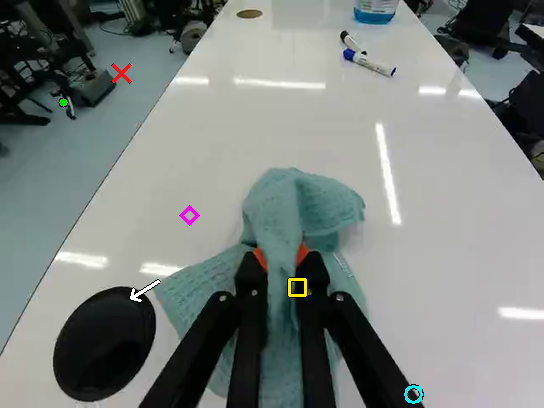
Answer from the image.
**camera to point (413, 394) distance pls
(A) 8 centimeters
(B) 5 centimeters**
A

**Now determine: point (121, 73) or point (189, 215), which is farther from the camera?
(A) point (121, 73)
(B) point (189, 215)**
A

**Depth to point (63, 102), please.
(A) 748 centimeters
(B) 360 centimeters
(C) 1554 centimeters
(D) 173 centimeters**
D

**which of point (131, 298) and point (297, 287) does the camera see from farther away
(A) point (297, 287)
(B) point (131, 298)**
B

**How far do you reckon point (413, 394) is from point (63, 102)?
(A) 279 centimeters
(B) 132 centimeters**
A

